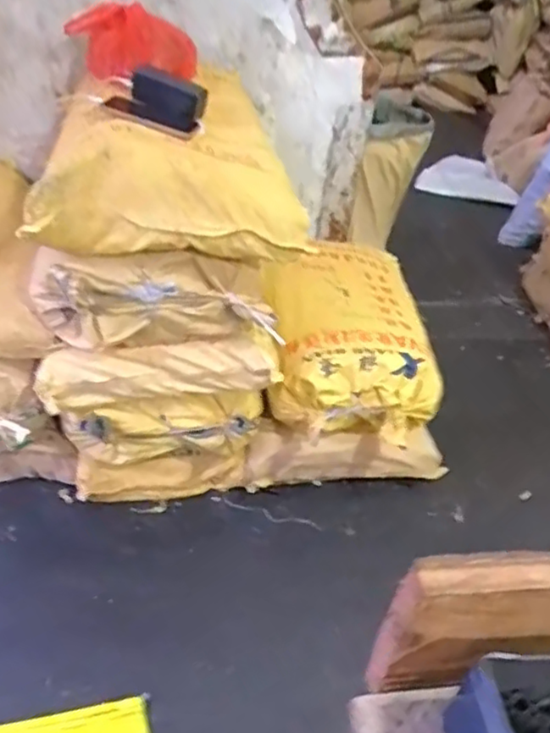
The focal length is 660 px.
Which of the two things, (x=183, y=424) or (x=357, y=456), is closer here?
(x=183, y=424)

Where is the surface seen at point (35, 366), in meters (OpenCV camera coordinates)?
(-0.450, -0.001, 1.234)

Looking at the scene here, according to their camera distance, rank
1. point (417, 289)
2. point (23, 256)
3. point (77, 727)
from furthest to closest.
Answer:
point (417, 289), point (23, 256), point (77, 727)

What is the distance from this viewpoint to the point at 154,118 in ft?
3.753

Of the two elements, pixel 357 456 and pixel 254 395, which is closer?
pixel 254 395

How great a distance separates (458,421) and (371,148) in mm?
872

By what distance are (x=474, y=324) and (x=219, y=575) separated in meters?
1.280

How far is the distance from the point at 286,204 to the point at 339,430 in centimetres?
51.5

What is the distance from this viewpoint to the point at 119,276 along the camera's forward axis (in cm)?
112.5

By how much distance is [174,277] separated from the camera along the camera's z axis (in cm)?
117.8

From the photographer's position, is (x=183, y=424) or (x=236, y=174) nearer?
(x=236, y=174)

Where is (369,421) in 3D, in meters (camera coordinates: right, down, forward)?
(0.206, 0.120, 1.454)

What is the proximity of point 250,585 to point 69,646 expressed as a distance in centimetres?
34.9

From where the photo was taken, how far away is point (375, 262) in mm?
1736

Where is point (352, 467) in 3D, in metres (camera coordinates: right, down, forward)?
(0.178, 0.234, 1.525)

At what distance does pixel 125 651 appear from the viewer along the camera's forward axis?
1168mm

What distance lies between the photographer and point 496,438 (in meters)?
2.064

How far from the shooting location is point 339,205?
1767 millimetres

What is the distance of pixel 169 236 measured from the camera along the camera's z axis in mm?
1078

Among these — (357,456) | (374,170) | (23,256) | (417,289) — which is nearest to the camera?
(23,256)

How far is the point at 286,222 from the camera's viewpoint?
1.238 m

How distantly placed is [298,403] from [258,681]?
1.793ft

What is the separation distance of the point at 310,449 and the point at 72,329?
0.578m
